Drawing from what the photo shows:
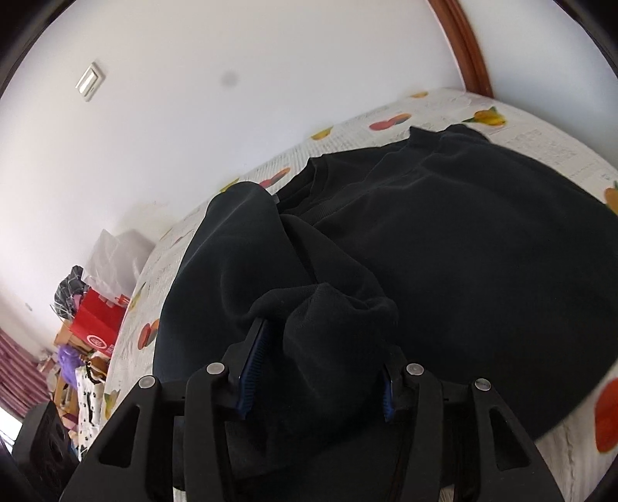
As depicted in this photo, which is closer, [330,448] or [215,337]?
[330,448]

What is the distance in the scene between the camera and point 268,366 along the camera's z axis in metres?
0.10

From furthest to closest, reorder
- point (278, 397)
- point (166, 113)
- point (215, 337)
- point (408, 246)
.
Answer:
point (166, 113)
point (408, 246)
point (215, 337)
point (278, 397)

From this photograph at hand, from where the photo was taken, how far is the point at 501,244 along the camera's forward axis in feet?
0.37

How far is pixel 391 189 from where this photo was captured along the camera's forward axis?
6.99 inches

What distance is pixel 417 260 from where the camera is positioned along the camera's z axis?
0.448 ft

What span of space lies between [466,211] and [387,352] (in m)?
0.11

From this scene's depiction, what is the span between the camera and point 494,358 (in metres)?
0.09

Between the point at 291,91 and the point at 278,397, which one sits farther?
the point at 291,91

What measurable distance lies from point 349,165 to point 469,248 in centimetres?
18.8

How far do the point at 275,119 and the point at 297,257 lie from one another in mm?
434

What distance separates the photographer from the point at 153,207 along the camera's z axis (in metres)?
0.55

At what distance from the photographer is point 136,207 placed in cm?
53.1

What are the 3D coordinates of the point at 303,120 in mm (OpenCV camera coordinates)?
(-22, -314, 455)

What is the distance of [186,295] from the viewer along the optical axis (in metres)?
0.14

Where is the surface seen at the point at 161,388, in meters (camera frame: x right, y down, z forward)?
(-0.054, 0.044, 0.063)

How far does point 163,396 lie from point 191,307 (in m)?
0.08
